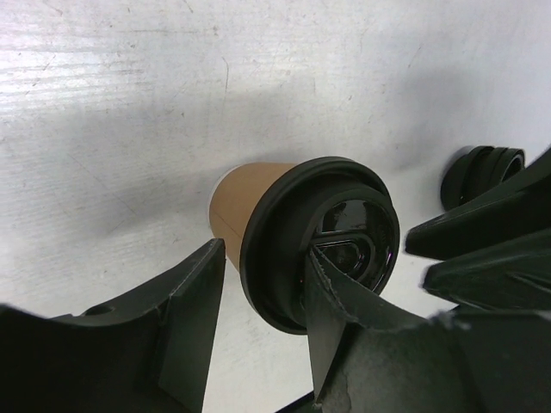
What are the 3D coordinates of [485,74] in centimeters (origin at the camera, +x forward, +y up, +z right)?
(34.4, 14.0, 21.7)

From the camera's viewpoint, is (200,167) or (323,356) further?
(200,167)

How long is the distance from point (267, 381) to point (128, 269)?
0.165 metres

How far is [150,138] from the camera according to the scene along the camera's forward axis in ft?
0.653

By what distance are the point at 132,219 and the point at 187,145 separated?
0.185ft

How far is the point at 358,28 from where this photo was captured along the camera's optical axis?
25.3 cm

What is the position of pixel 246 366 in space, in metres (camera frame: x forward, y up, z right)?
(0.279, -0.129, -0.022)

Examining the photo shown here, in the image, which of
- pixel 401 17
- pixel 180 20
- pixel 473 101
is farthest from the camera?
pixel 473 101

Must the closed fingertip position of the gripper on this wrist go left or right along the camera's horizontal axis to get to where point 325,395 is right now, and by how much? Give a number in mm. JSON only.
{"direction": "right", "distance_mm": 18}

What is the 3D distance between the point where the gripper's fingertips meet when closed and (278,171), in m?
0.040

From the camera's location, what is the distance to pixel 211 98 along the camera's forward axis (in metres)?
0.211

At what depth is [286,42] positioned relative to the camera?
0.227 m

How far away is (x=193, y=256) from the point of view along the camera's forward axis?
0.121 m

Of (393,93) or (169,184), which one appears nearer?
(169,184)

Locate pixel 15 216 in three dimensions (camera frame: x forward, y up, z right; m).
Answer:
(0.175, -0.003, -0.135)

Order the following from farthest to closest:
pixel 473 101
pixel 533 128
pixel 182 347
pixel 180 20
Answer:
1. pixel 533 128
2. pixel 473 101
3. pixel 180 20
4. pixel 182 347

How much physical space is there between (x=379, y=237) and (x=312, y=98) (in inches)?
5.10

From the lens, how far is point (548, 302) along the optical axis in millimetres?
164

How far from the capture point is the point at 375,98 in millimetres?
279

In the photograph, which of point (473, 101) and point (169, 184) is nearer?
point (169, 184)

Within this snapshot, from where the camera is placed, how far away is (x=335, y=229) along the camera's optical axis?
148 millimetres

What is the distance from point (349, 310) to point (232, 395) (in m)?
0.247

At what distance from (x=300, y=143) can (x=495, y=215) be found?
0.440 ft

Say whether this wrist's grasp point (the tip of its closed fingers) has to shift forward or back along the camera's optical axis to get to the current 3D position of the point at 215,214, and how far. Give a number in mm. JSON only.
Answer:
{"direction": "forward", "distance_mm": 60}

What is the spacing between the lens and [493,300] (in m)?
0.165

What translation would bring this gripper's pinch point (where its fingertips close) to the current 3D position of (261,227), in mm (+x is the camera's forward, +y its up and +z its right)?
(-6, 10, 0)
